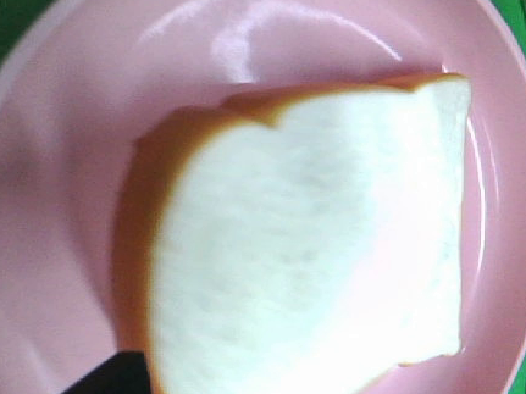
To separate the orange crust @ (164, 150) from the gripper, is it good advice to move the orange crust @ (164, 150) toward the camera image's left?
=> yes
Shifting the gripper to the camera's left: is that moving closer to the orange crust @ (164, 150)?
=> yes
